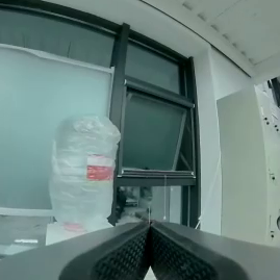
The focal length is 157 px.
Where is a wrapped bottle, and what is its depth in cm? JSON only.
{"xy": [84, 169], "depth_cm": 54.5}
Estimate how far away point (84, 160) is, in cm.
55.1
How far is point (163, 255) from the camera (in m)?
0.09
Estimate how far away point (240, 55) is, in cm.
202.8
